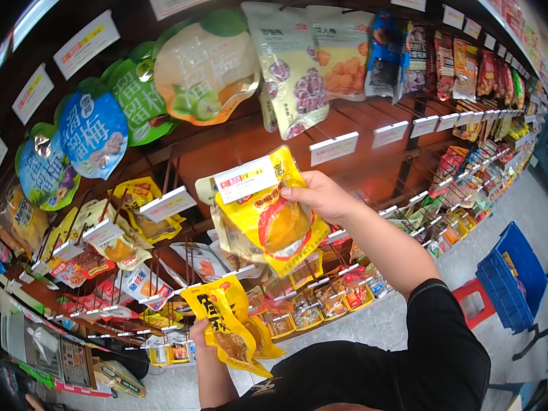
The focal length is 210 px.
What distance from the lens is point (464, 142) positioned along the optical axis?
771mm

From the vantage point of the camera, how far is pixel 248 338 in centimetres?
31.1

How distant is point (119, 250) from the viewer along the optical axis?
437mm

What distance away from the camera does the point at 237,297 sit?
0.36 meters

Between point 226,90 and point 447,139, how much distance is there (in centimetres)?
101.9

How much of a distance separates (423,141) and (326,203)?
703mm

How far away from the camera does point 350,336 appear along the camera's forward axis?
48.23 inches

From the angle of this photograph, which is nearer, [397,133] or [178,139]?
[397,133]

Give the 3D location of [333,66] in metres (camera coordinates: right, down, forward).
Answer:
(0.131, -0.312, 0.385)

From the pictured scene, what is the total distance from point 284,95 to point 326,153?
0.11 m

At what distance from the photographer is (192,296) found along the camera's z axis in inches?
15.38

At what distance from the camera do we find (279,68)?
0.886 ft

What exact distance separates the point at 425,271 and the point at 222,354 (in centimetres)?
44.9

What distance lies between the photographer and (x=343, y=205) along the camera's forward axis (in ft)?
1.08

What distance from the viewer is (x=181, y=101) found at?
251mm

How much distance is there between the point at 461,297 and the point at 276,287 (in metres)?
1.75

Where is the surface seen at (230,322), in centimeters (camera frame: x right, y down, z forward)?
(-7.5, 19.7, 31.2)

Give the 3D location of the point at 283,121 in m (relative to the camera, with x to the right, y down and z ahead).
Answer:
(0.015, -0.131, 0.311)

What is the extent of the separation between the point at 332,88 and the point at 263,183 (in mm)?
318
